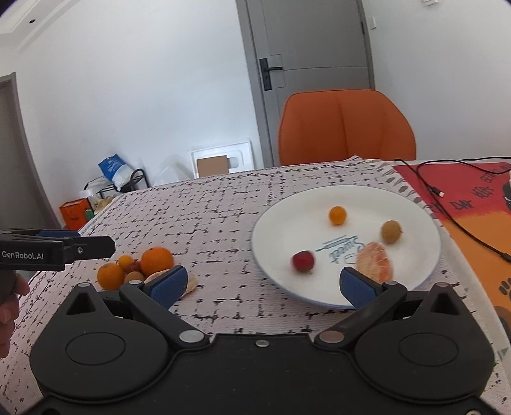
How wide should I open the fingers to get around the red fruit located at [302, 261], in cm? 2.4
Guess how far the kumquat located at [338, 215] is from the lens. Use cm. 29.4
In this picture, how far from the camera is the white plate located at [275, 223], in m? 0.287
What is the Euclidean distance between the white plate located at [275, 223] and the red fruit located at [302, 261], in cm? 6.8
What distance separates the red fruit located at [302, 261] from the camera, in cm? 23.4
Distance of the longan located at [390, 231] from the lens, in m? 0.239
